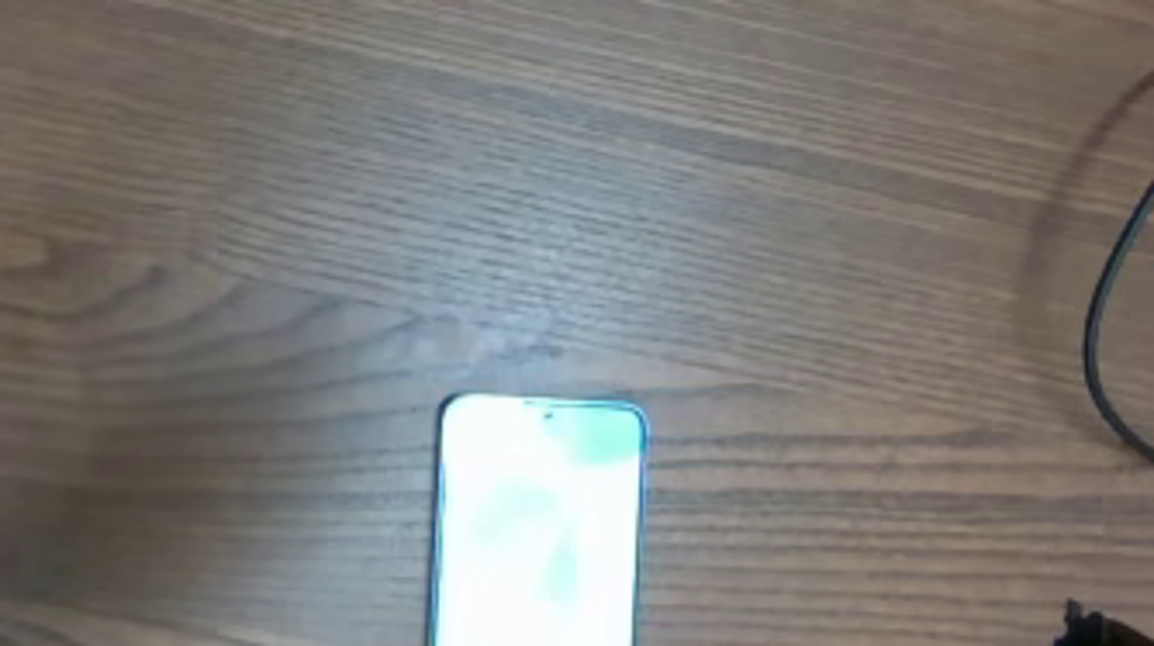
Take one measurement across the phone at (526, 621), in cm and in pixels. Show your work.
Real size ≈ 7.3 cm
Edge pixels: (433, 617), (633, 627)
Apparent size = √((633 - 433)² + (627 - 617)²) = 200 px
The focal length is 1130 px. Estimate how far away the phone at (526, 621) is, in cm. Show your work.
Depth = focal length × real size / apparent size = 1130 × 7.3 / 200 = 41.2 cm
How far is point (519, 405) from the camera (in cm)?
40.4
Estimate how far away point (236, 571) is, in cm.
39.3
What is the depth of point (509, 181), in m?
0.416
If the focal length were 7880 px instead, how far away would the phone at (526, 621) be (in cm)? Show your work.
Depth = focal length × real size / apparent size = 7880 × 7.3 / 200 = 287.6 cm
